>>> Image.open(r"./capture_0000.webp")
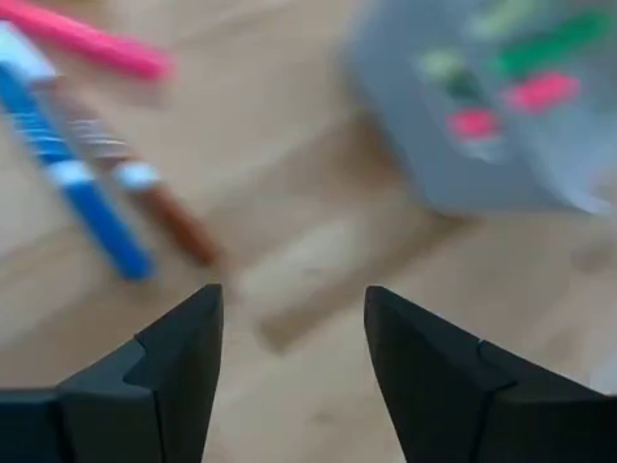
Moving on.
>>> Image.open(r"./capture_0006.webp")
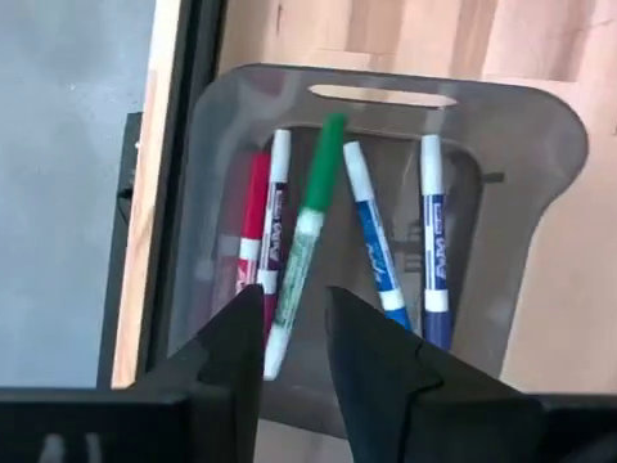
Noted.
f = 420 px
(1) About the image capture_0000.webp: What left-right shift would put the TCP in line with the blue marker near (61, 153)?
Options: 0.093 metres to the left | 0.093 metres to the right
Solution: 0.093 metres to the left
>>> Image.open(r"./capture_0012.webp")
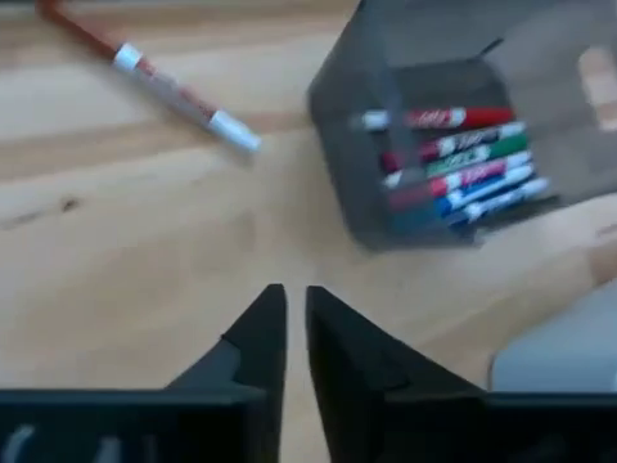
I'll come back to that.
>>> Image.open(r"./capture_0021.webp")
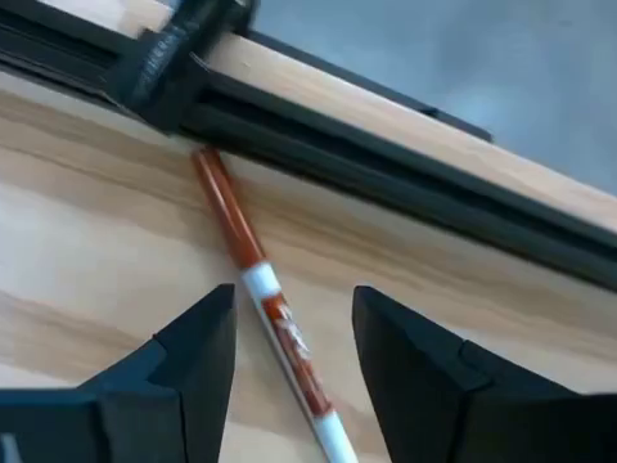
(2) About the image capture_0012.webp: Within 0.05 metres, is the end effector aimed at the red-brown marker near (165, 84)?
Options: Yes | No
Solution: No
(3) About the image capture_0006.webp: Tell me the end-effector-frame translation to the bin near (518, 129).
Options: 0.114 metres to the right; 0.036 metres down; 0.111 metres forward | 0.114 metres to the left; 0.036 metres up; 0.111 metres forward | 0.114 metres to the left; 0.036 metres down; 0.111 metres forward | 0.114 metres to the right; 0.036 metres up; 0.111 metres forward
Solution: 0.114 metres to the right; 0.036 metres up; 0.111 metres forward
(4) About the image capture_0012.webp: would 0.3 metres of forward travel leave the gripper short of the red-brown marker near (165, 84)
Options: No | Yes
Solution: No
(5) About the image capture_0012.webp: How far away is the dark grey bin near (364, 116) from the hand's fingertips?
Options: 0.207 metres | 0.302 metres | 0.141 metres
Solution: 0.141 metres
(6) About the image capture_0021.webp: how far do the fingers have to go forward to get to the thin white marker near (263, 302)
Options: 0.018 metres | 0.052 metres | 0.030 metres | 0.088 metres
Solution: 0.030 metres
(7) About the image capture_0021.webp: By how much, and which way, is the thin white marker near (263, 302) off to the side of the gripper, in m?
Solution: 0.010 metres to the left
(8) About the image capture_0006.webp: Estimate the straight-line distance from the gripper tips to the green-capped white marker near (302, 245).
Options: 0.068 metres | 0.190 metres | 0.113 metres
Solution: 0.113 metres
